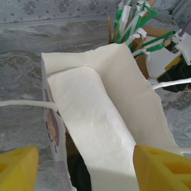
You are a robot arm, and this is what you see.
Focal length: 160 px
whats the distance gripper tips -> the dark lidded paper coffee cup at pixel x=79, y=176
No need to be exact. 8 in.
